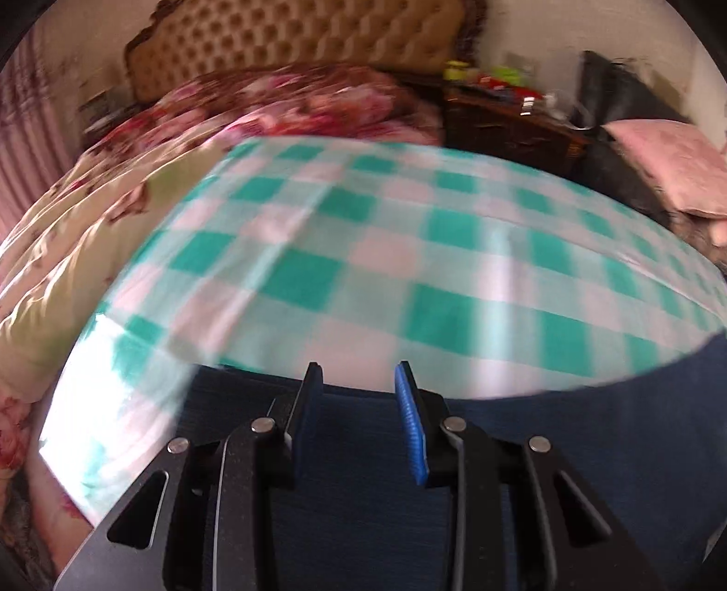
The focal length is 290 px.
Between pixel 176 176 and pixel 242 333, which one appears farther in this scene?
pixel 176 176

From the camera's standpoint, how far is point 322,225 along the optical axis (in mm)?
284

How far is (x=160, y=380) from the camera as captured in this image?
6.68 inches

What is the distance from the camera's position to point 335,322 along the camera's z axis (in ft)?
0.704

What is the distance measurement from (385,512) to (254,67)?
5.593 feet

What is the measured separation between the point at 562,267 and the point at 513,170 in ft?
0.752

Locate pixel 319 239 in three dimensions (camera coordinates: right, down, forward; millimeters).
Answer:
(-42, -54, 269)

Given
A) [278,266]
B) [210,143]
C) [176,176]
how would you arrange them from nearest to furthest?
[278,266]
[176,176]
[210,143]

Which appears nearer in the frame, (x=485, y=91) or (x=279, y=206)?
(x=279, y=206)

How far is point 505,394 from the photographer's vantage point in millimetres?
180

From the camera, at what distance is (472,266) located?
0.257 meters

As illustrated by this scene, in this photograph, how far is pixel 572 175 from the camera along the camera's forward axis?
84.8 cm

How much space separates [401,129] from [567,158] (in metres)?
0.675

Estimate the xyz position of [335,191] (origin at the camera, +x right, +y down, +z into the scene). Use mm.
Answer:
(-33, -125, 326)

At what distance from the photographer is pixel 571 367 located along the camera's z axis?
0.188 metres

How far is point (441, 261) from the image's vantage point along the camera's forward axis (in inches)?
10.25

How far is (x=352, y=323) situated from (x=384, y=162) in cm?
27.9

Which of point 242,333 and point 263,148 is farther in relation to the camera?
point 263,148

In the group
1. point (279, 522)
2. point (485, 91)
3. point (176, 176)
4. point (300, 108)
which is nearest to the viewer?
point (279, 522)

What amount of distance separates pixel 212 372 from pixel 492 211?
0.335m

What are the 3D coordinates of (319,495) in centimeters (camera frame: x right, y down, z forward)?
(-2.4, 10.9, 12.8)

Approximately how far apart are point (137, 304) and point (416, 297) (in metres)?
0.262

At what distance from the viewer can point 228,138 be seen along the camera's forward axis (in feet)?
1.620
